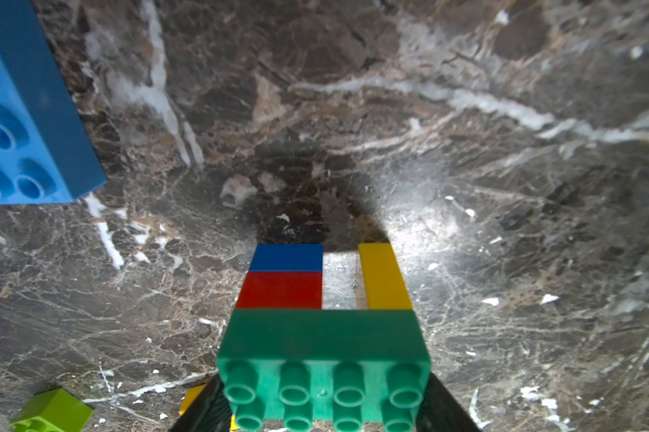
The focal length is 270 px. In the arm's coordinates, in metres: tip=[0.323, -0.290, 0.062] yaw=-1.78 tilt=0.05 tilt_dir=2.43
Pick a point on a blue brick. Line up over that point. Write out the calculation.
Blue brick: pixel (298, 257)
Where the gripper would land: (317, 383)
Offset right in the image ~ -0.008 m
Offset up in the image ~ 0.025 m
Image right, in the arm's axes = (cos(yaw), sin(yaw)) = (cos(-1.78), sin(-1.78)) = (-0.208, -0.978)
Image up, in the arm's axes = (-sin(yaw), cos(yaw)) = (0.978, -0.208)
Move = offset right * image right + offset up * image up = -0.008 * (-0.208, -0.978) + 0.025 * (0.978, -0.208) = (0.026, 0.003) m
Goal = tip + move = (0.323, -0.290) + (0.026, 0.003) = (0.349, -0.287) m
Distance to move = sqrt(0.026**2 + 0.003**2) = 0.026 m
Lined up before moving (within 0.02 m)? 0.026 >= 0.02, so no
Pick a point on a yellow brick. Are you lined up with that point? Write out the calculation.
Yellow brick: pixel (383, 279)
Where the gripper would land: (317, 383)
Offset right in the image ~ 0.026 m
Offset up in the image ~ 0.024 m
Image right, in the arm's axes = (cos(yaw), sin(yaw)) = (cos(-1.78), sin(-1.78)) = (-0.208, -0.978)
Image up, in the arm's axes = (-sin(yaw), cos(yaw)) = (0.978, -0.208)
Move = offset right * image right + offset up * image up = 0.026 * (-0.208, -0.978) + 0.024 * (0.978, -0.208) = (0.018, -0.030) m
Goal = tip + move = (0.323, -0.290) + (0.018, -0.030) = (0.341, -0.320) m
Distance to move = sqrt(0.018**2 + (-0.030)**2) = 0.035 m
Lined up (within 0.02 m)? 0.035 >= 0.02, so no
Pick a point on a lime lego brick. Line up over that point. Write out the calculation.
Lime lego brick: pixel (51, 420)
Where the gripper would land: (317, 383)
Offset right in the image ~ -0.185 m
Offset up in the image ~ -0.106 m
Image right, in the arm's axes = (cos(yaw), sin(yaw)) = (cos(-1.78), sin(-1.78)) = (-0.208, -0.978)
Image up, in the arm's axes = (-sin(yaw), cos(yaw)) = (0.978, -0.208)
Move = offset right * image right + offset up * image up = -0.185 * (-0.208, -0.978) + (-0.106) * (0.978, -0.208) = (-0.065, 0.203) m
Goal = tip + move = (0.323, -0.290) + (-0.065, 0.203) = (0.258, -0.087) m
Distance to move = sqrt((-0.065)**2 + 0.203**2) = 0.213 m
Lined up before moving (within 0.02 m)? 0.213 >= 0.02, so no
